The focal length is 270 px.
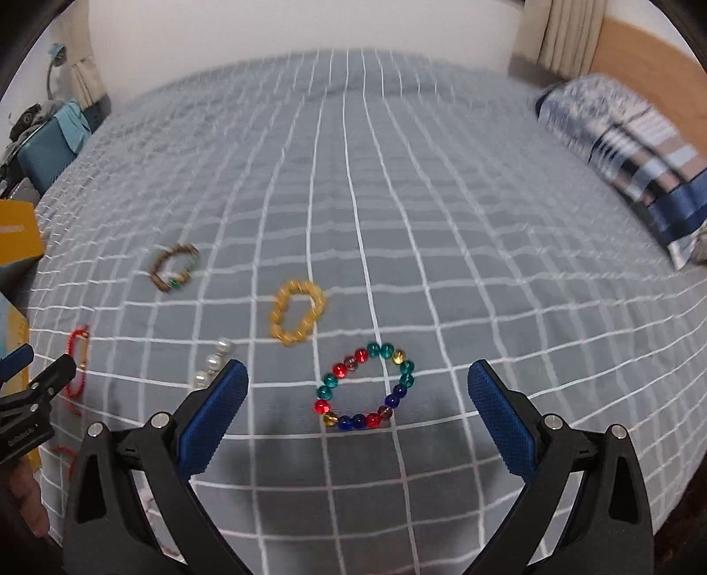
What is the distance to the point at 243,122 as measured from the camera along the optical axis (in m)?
0.465

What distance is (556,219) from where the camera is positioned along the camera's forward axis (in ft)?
0.947

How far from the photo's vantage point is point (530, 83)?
0.720m

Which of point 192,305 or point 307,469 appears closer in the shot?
point 307,469

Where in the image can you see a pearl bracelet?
(212,363)

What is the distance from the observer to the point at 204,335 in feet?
0.618

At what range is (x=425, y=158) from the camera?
0.371 m

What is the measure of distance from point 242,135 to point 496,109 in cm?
65.0

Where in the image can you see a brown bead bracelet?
(174,266)

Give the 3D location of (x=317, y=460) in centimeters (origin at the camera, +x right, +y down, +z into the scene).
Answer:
(-2.8, 10.9, 14.6)

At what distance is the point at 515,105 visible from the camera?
1.921 ft

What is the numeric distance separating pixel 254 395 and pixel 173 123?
760 millimetres

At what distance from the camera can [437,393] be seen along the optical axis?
0.175 metres

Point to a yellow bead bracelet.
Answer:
[296,317]

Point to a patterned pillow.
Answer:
[627,151]

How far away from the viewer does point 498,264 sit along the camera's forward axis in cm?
24.0

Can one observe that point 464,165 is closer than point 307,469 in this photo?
No

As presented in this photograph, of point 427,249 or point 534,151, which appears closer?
point 427,249

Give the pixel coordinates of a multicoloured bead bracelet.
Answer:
[367,385]

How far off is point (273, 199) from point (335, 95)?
1.527 feet

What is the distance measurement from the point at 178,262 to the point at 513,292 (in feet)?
1.063

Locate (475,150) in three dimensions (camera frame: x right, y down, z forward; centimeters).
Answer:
(19.9, -24.1, 40.4)
